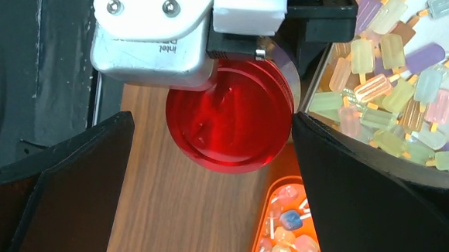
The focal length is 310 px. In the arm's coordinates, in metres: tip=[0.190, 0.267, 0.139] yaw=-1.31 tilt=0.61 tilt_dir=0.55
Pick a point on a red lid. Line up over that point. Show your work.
Red lid: pixel (231, 127)
Going straight down, the gripper lands at: (210, 117)
Offset right in the picture ~ 0.011 m
Offset up in the picture ~ -0.003 m
Picture right, in the arm's axes = (cos(yaw), sin(yaw)) = (cos(-1.31), sin(-1.31)) = (0.258, -0.966)
Picture up, in the arm's axes = (-sin(yaw), cos(yaw)) = (0.966, 0.258)
Move = offset right * picture right + offset up * picture up = 0.011 * (0.258, -0.966) + (-0.003) * (0.966, 0.258) = (0.000, -0.011) m
New position = tip + move = (0.190, 0.267) + (0.000, -0.011) = (0.190, 0.256) m
Length of the move = sqrt(0.000**2 + (-0.011)**2) = 0.011 m
Already lined up (within 0.02 m)? 0.011 < 0.02, so yes
